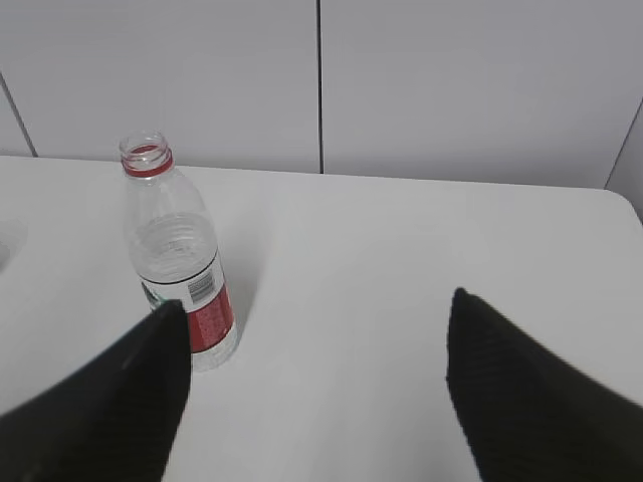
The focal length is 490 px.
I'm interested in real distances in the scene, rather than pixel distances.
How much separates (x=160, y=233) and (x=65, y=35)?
395mm

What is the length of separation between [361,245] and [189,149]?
11.45 inches

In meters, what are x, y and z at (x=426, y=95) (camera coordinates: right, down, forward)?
(0.124, -0.153, 0.596)

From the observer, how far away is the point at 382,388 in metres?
0.43

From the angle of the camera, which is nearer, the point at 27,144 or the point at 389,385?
the point at 389,385

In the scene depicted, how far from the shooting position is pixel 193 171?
672 mm

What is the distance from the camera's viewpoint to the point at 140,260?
13.74 inches

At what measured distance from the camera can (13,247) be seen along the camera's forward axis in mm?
567

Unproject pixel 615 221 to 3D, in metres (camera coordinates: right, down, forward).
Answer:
(0.340, -0.002, 0.581)

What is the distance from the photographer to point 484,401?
0.10 meters

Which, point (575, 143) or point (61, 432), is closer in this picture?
point (61, 432)

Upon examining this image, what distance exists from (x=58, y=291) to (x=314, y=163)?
34.4 centimetres

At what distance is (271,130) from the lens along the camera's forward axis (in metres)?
0.65

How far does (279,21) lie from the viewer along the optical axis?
55.1 centimetres

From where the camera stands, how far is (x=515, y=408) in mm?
88

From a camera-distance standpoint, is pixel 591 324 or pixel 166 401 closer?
pixel 166 401

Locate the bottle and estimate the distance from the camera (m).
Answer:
[182, 256], 0.352 m

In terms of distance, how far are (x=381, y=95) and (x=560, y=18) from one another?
0.20 metres
